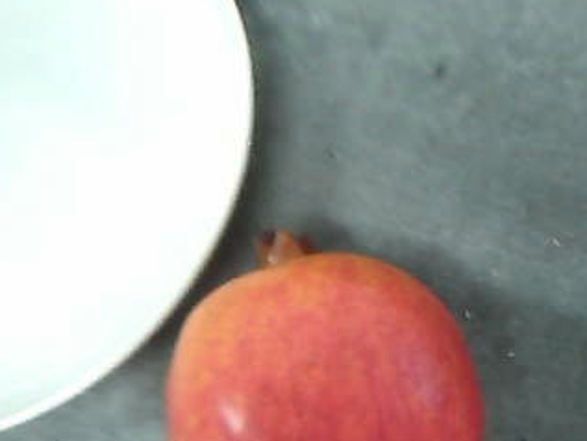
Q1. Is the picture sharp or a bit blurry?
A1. The picture is a bit blurry, with soft edges and little fine detail.

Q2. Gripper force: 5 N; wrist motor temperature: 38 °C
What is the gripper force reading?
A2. The gripper force reads 5 N.

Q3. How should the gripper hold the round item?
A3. Gently, around its widest part.

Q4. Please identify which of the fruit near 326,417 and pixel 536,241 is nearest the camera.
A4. The fruit near 326,417

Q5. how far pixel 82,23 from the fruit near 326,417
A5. Roughly 19.0 centimeters

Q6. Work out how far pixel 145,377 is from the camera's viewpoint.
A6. Roughly 25.7 centimeters

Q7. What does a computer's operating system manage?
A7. Its hardware and running programs.

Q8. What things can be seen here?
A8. A white plate or similar round dish and a red pomegranate are on a grey surface.

